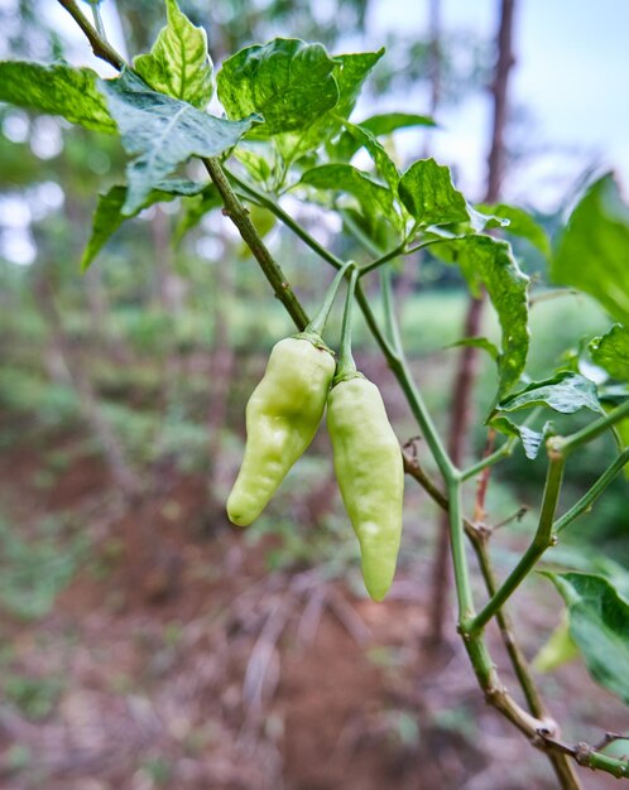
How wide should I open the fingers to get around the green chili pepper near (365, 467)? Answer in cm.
1.3 cm
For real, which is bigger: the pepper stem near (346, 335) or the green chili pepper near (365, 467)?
the green chili pepper
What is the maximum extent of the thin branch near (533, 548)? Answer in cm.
3.5 cm
